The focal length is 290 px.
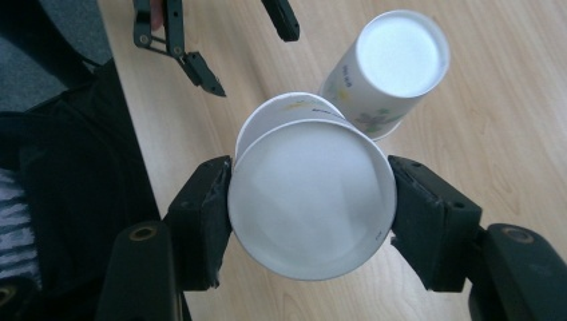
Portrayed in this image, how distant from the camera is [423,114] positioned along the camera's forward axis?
34.1 centimetres

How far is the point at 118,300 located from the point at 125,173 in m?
0.395

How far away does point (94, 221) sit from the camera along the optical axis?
0.365 m

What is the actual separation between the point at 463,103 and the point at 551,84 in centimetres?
11.0

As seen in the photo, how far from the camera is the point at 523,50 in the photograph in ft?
1.151

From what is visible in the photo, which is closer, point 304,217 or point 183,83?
point 304,217

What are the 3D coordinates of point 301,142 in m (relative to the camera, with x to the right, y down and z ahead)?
(0.005, -0.005, 0.084)

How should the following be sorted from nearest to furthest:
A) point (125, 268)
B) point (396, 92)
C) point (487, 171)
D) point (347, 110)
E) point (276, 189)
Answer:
point (125, 268), point (276, 189), point (396, 92), point (347, 110), point (487, 171)

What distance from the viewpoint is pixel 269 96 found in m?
0.343

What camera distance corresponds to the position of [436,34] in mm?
168

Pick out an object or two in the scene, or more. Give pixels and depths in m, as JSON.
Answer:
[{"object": "white paper cup", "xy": [310, 197], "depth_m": 0.089}]

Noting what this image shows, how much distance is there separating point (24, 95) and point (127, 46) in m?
0.969

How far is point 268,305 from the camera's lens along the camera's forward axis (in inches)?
12.35

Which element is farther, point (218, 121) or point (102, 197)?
point (102, 197)

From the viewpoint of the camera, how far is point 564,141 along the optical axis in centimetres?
33.7

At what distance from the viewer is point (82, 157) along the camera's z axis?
1.235 feet

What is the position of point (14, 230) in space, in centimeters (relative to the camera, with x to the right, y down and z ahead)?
(-30.2, 7.9, 32.5)

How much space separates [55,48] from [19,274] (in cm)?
36.3
